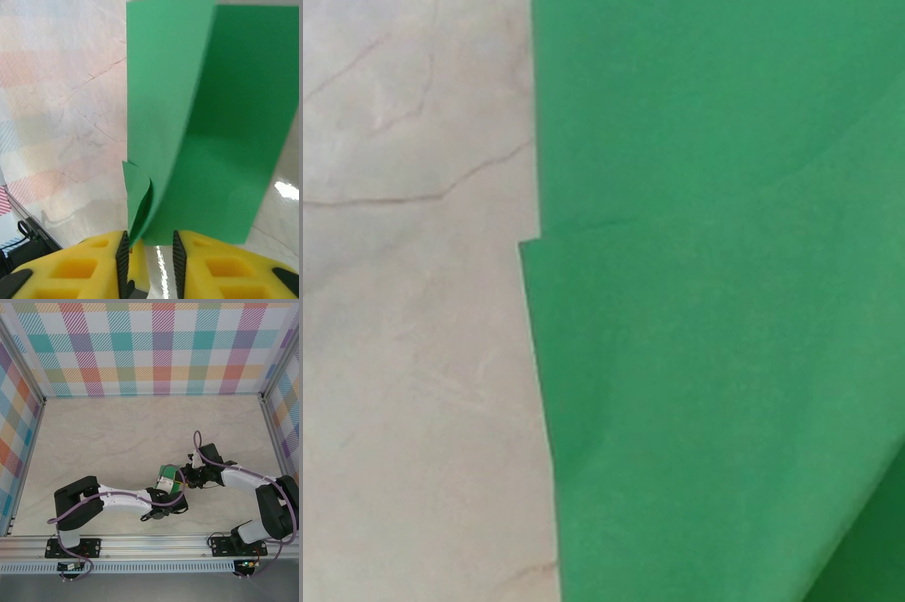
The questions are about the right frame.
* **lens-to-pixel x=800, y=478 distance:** 9.8 cm
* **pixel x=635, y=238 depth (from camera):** 11.0 cm
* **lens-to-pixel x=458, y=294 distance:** 11.6 cm
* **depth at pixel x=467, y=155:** 11.9 cm
